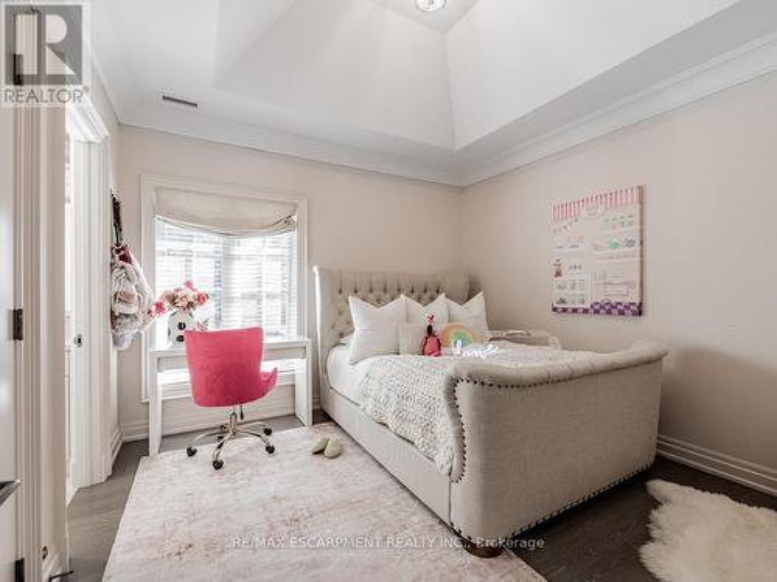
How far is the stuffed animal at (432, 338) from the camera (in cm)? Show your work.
Edge pixels: (432, 314), (431, 356)
Actual size ≈ 32.4 cm
Size in the image = sqrt((432 - 431)^2 + (356 - 314)^2) = 42 px
Focal length ≈ 360 px
Distance from the camera = focal length * actual size / size in the image = 360 * 32.4 / 42 = 277.7 cm
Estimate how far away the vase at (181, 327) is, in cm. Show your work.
Edge pixels: (180, 311), (180, 345)
Actual size ≈ 26.4 cm
Size in the image = 345 - 311 = 34 px
Distance from the camera = focal length * actual size / size in the image = 360 * 26.4 / 34 = 279.5 cm
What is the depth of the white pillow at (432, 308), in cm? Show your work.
Edge pixels: (404, 310), (448, 310)
Actual size ≈ 37.0 cm
Size in the image = 448 - 404 = 44 px
Distance from the camera = focal length * actual size / size in the image = 360 * 37.0 / 44 = 302.7 cm
